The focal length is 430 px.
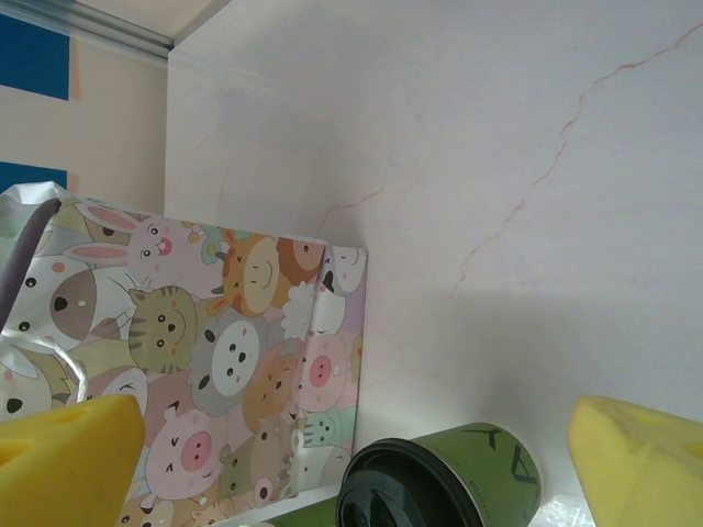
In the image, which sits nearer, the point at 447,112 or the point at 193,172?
the point at 447,112

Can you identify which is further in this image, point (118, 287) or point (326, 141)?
point (326, 141)

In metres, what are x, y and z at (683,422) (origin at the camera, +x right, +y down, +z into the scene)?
(0.060, 0.029, 0.077)

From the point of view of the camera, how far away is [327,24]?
0.426 metres

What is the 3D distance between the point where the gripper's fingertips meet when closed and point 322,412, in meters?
0.287

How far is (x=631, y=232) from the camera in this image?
241mm

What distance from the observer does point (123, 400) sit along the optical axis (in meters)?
0.089

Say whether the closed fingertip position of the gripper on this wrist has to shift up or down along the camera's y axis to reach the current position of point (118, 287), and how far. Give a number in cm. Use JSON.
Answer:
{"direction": "up", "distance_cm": 2.1}

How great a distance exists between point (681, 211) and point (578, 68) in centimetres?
10.5

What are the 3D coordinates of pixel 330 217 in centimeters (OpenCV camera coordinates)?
(-1.9, -4.4, 42.0)

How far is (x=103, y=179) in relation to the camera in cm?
69.2

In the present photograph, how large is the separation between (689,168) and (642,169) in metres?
0.021

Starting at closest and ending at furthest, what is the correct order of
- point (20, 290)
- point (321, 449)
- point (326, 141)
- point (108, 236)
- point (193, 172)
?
point (20, 290) < point (108, 236) < point (321, 449) < point (326, 141) < point (193, 172)

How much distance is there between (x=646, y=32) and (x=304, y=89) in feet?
1.003

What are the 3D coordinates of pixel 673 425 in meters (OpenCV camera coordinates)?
(0.057, 0.029, 0.076)

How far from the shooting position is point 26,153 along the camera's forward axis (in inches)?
24.46

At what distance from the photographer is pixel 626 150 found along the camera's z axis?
0.799ft

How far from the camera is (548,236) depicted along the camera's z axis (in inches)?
10.75

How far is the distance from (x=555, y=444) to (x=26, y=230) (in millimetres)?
312

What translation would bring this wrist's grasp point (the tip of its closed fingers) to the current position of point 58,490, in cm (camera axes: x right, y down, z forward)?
(-4.9, 0.3, -2.4)

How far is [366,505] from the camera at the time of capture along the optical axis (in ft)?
0.714

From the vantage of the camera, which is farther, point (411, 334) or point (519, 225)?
point (411, 334)

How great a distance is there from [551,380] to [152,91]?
2.512 feet

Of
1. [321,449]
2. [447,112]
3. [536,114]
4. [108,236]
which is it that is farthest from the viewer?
[321,449]

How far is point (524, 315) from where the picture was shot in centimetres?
28.4

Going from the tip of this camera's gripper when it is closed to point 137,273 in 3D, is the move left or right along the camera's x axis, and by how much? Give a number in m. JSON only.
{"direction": "left", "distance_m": 0.115}

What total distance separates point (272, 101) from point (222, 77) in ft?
0.445
